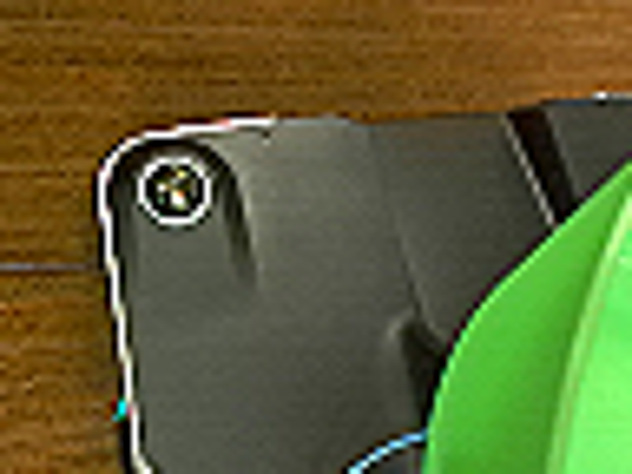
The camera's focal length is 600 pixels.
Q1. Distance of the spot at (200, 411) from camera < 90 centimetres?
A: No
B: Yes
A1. B

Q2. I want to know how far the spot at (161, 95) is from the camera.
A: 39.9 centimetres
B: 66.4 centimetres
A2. B

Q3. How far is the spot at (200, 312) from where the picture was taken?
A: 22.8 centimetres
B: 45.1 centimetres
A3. B

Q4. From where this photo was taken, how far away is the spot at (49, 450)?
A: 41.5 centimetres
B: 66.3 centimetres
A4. B

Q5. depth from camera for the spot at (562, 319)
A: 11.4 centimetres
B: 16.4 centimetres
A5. A

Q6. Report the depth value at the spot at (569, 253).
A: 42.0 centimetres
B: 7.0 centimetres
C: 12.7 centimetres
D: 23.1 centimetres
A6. C

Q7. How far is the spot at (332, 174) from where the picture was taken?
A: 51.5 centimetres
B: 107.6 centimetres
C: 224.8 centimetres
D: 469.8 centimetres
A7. A

